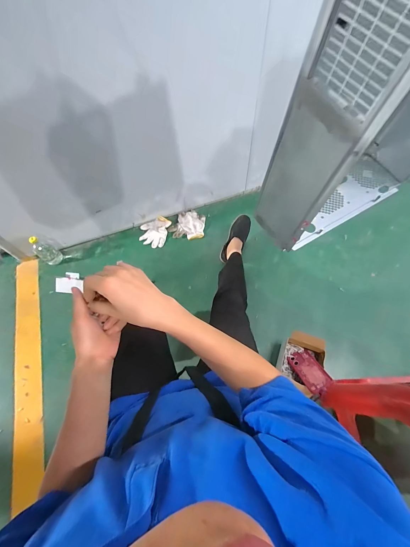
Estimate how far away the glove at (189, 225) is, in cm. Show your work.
Edge pixels: (168, 228), (204, 228)
True size ≈ 18.4 cm
Size in pixels = 204 − 168 = 36 px
Focal length ≈ 250 px
Distance = focal length × true size ÷ size in pixels = 250 × 18.4 ÷ 36 = 127.8 cm
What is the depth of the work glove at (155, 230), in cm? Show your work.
Edge pixels: (163, 216), (152, 248)
True size ≈ 17.0 cm
Size in pixels = √((163 − 152)² + (248 − 216)²) = 34 px
Distance = focal length × true size ÷ size in pixels = 250 × 17.0 ÷ 34 = 125.0 cm
